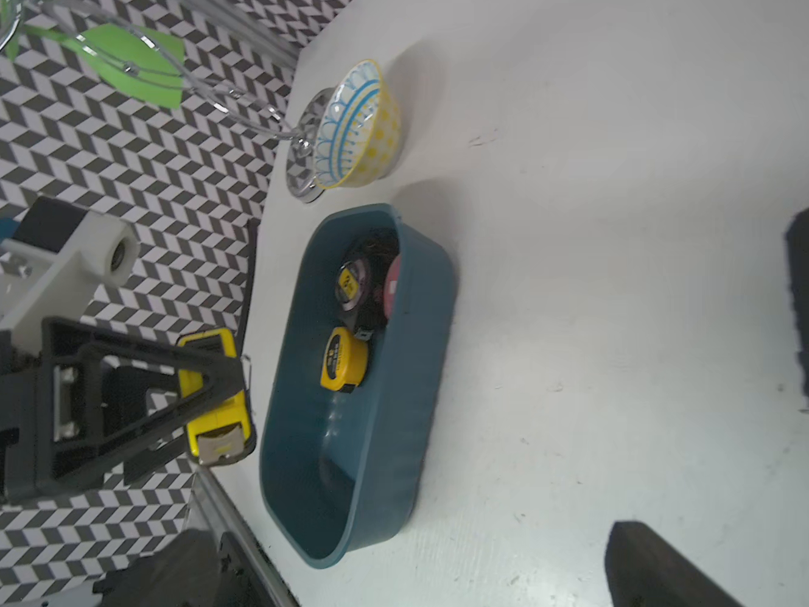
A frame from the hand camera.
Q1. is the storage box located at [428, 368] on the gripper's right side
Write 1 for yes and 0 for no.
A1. 1

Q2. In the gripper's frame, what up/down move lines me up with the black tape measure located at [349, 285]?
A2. down by 0.055 metres

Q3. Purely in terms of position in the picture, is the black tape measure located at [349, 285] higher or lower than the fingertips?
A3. higher

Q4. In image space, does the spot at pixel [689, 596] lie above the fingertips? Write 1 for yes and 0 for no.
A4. 0

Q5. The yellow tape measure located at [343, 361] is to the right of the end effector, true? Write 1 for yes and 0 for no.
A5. 0

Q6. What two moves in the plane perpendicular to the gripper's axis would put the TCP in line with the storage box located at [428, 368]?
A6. right by 0.031 metres, down by 0.075 metres

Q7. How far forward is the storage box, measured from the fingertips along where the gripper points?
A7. 0.170 metres

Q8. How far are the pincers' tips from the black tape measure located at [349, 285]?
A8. 0.262 metres

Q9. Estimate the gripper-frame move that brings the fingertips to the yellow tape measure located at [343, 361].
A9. left by 0.033 metres, down by 0.109 metres, forward by 0.228 metres

